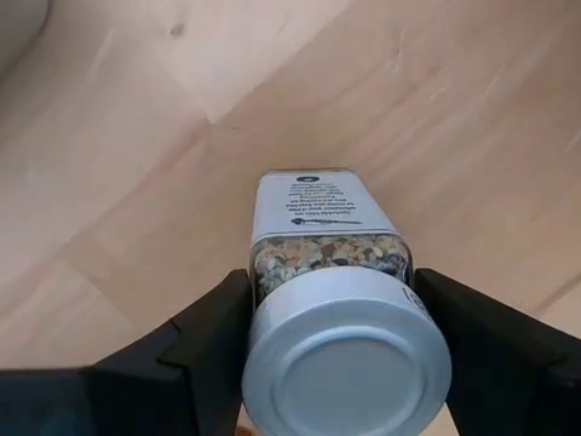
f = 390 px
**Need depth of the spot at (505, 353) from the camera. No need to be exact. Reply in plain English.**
0.06 meters or so.

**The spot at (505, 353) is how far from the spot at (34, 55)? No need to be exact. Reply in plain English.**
Somewhere around 0.19 meters.

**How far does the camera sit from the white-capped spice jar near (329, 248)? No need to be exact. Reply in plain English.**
Somewhere near 0.09 meters.

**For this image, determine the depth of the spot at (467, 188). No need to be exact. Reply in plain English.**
Approximately 0.19 meters.

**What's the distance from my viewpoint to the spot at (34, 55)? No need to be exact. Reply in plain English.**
0.16 meters from the camera.

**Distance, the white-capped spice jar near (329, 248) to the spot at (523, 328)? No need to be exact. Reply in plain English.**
My estimate is 0.04 meters.

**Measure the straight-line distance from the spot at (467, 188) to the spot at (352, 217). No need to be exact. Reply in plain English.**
Best guess: 0.11 meters.

